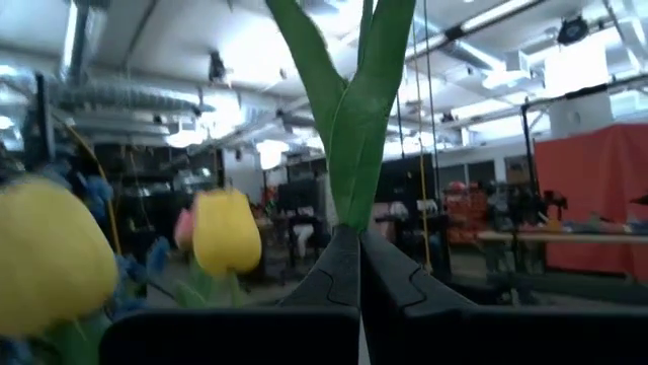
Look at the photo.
1. How far into the scene is the green stem seen at (347, 142), counting from the camera in cm? Use a full sentence.
The camera depth at the green stem seen at (347, 142) is 12 centimetres.
2. Would the surface at (422, 208) be farther from the viewpoint than the surface at (213, 141)?
no
3. Next: the surface at (182, 19) or the surface at (499, 256), which is closer to the camera? Use a full sentence.
Comparing how far the surface at (182, 19) and the surface at (499, 256) are from the camera, the nearer is the surface at (499, 256).
4. Which object has the greater depth, the surface at (287, 74) or the surface at (517, 268)? Use a full sentence.
Between the surface at (287, 74) and the surface at (517, 268), the greater distance from the camera belongs to the surface at (287, 74).
5. Is the gap between the camera and the surface at (412, 114) smaller than 900 centimetres?
yes
6. Tell me the distance between the surface at (287, 74) and the green stem seen at (347, 142). Report lengths in cm. Use a full sentence.
The distance from the surface at (287, 74) to the green stem seen at (347, 142) is 452 centimetres.
